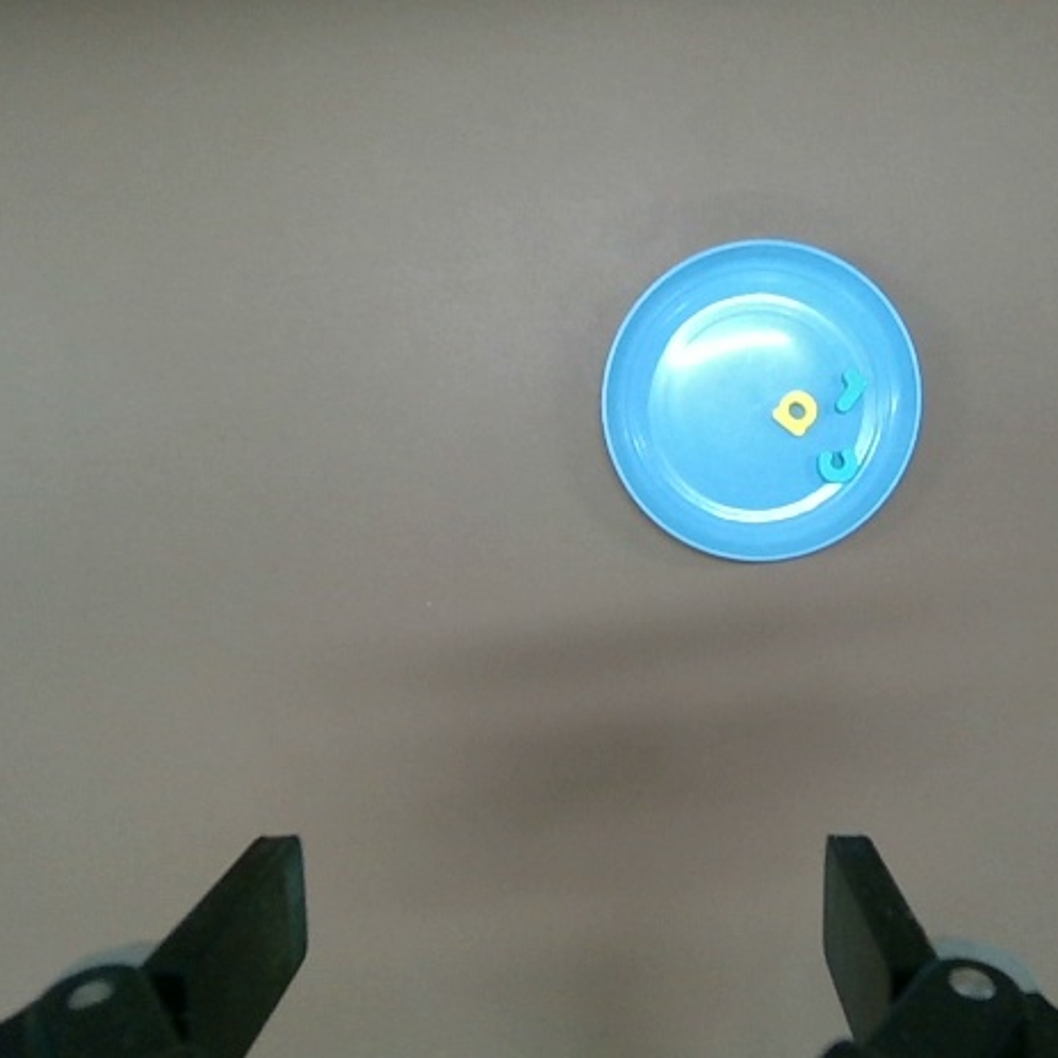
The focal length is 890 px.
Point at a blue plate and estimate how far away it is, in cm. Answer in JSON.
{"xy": [707, 452], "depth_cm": 56.4}
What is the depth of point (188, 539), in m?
0.58
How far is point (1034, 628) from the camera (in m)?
0.58
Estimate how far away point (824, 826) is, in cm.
59.5
